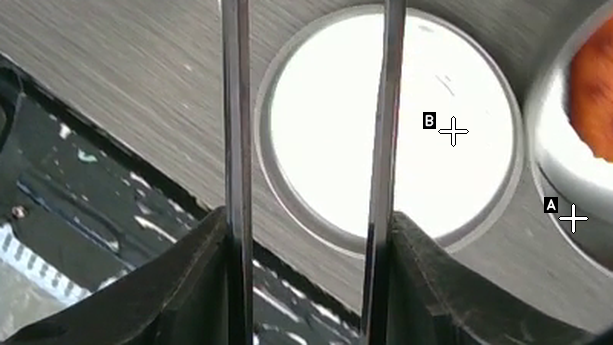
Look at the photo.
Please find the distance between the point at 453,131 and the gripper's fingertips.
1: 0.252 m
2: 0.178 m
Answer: 2: 0.178 m
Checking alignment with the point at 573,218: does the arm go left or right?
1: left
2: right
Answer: 2: right
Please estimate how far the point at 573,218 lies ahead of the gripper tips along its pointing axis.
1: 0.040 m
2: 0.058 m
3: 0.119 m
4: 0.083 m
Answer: 4: 0.083 m
